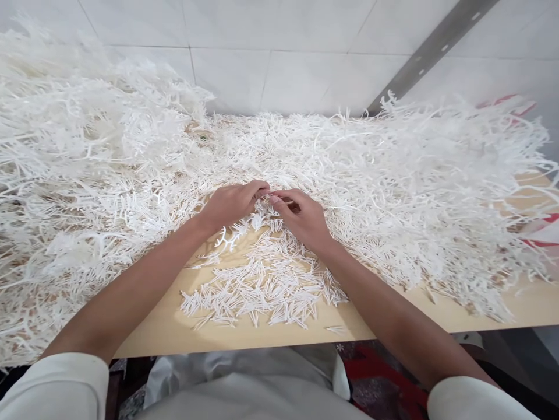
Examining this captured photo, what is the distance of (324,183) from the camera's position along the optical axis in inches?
15.28

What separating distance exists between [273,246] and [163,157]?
253mm

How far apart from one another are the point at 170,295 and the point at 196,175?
0.902ft

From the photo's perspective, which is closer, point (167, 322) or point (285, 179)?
point (167, 322)

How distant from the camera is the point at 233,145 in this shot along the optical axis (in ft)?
1.249

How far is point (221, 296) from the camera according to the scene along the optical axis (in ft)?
0.871

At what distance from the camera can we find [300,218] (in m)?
0.293

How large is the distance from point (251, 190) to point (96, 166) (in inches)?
8.52

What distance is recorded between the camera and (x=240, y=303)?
0.270 m

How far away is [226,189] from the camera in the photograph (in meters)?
0.271

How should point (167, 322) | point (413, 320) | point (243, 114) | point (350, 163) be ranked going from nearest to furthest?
1. point (167, 322)
2. point (413, 320)
3. point (350, 163)
4. point (243, 114)

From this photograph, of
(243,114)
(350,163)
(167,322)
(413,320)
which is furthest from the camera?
(243,114)

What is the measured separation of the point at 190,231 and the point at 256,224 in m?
0.106

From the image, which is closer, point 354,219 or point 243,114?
point 354,219

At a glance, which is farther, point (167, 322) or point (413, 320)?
point (413, 320)

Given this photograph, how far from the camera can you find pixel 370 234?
0.370m

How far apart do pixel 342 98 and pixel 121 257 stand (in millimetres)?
637

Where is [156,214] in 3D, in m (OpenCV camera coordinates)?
(-0.206, 0.010, 0.274)

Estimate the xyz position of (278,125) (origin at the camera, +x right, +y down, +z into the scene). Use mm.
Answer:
(-5, -265, 449)

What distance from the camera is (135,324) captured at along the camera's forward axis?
0.198m

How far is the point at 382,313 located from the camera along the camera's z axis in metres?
0.278

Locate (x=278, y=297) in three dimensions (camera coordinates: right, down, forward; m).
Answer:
(-0.003, 0.176, 0.288)

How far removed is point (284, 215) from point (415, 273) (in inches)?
10.25
